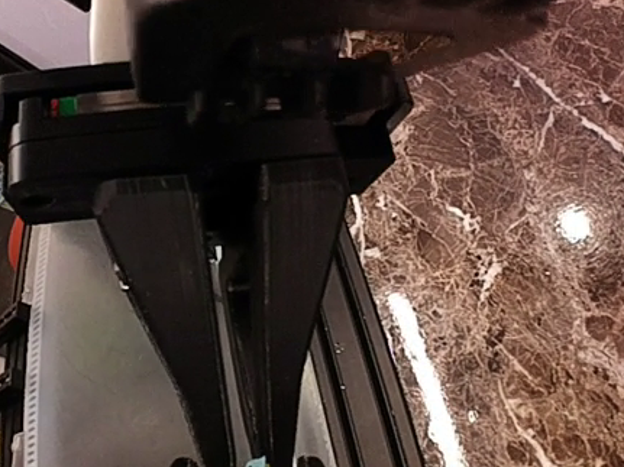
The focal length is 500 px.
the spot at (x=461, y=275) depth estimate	319 mm
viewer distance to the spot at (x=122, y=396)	455 mm
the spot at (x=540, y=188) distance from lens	309 mm
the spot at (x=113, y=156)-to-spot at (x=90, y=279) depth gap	488 mm
